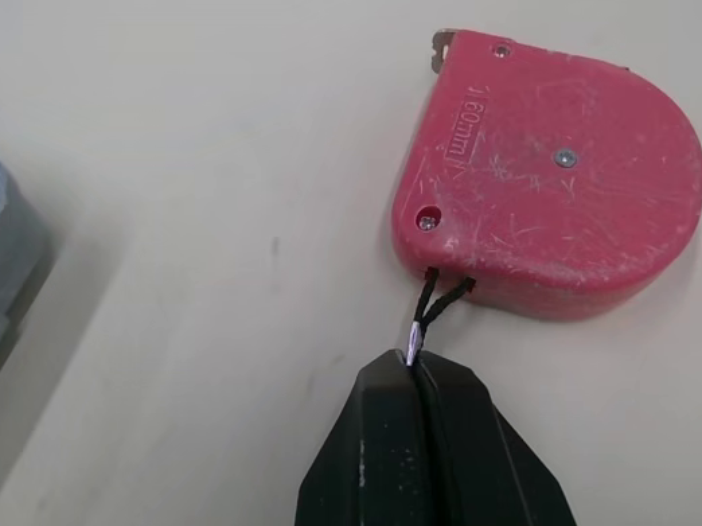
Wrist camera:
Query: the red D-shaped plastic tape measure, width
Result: 5.6 cm
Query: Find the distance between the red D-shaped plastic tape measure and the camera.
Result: 10.1 cm
